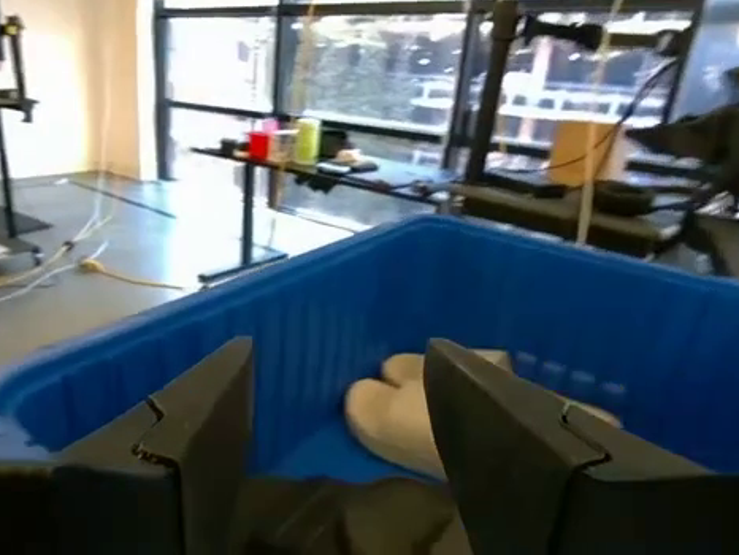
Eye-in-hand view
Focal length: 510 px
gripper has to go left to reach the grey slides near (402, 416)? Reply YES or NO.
NO
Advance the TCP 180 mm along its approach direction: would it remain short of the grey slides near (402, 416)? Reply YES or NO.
YES
